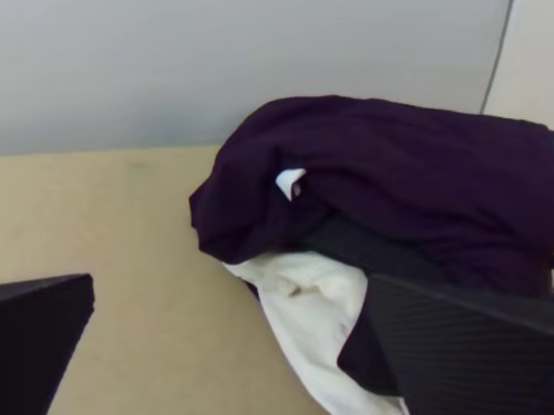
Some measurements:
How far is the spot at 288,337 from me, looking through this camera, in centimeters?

33.6

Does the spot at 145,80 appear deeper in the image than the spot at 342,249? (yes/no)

yes

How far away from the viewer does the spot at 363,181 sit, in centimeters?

26.5

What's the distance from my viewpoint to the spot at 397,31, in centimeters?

59.8

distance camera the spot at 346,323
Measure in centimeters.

29.2

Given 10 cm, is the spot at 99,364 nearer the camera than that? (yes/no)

no

